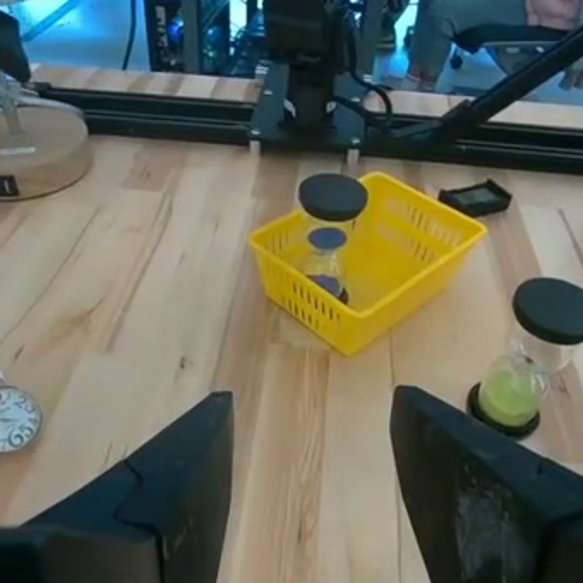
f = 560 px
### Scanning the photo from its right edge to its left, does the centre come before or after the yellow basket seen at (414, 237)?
After.

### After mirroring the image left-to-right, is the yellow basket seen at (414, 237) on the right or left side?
Left.

